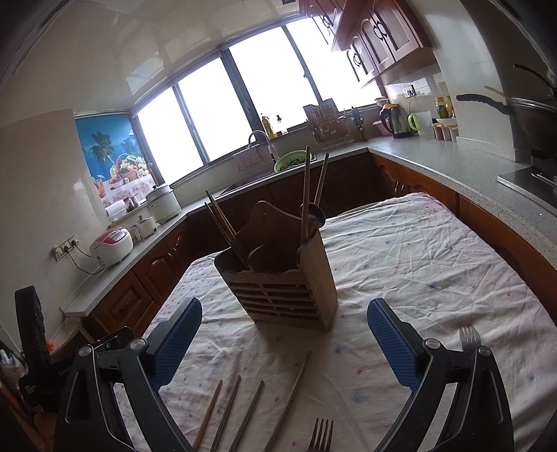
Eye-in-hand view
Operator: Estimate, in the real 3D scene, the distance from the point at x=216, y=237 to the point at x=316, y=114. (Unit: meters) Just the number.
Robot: 1.27
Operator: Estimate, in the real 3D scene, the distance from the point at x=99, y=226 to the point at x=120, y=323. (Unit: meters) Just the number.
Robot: 0.93
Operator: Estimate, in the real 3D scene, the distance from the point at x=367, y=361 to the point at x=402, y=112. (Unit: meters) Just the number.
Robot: 1.51
